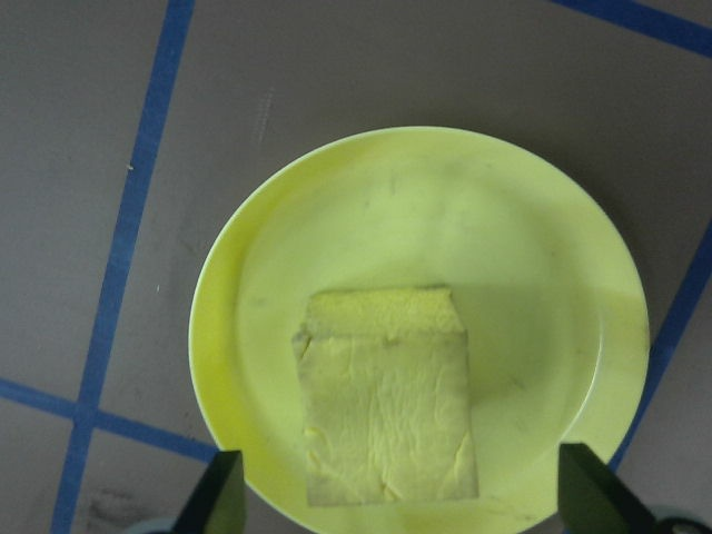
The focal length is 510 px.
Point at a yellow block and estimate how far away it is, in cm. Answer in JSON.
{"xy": [389, 401], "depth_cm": 16.6}
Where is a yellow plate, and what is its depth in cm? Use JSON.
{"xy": [535, 245], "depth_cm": 21.1}
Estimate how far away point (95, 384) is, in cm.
23.7
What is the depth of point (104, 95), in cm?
21.0
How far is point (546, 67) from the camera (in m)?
0.201
